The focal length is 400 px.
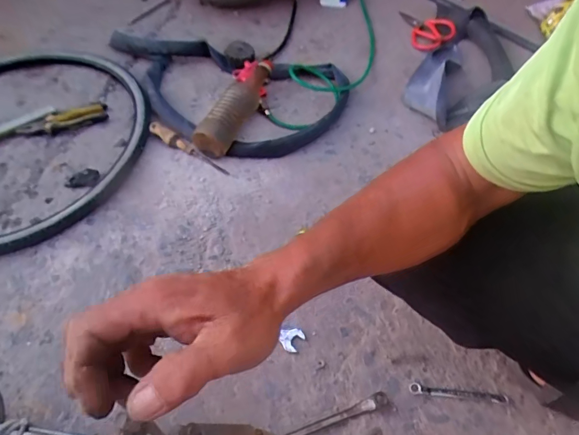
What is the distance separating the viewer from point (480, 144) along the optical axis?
1.088 ft

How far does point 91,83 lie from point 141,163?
34.3 centimetres

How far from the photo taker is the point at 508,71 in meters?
0.96

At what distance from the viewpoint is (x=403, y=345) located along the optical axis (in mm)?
647

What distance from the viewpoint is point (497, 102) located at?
322 millimetres

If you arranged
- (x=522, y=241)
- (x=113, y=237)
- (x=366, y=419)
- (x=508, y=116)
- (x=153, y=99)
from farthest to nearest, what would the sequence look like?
(x=153, y=99), (x=113, y=237), (x=366, y=419), (x=522, y=241), (x=508, y=116)

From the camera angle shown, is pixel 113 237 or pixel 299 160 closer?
pixel 113 237

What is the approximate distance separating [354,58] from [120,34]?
62.6 centimetres

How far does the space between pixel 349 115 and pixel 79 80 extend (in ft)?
2.29

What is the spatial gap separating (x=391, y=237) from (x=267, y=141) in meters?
0.55

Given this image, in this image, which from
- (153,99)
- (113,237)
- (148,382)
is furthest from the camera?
(153,99)

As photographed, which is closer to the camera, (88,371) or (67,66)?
(88,371)

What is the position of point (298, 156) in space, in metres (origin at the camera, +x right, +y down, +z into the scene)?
(0.018, -0.130, 0.863)

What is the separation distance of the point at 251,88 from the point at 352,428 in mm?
731

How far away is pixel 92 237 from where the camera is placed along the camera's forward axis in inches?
30.45

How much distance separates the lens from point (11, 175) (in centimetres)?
86.8

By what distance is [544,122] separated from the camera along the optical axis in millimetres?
278

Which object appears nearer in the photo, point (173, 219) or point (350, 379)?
point (350, 379)

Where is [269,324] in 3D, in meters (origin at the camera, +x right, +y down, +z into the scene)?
(-0.012, 0.066, 0.247)

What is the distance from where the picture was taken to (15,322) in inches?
27.48

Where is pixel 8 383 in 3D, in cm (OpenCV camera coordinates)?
(-43.7, 25.8, 62.8)

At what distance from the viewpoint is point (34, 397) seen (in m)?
0.62

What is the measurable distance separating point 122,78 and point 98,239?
0.47m
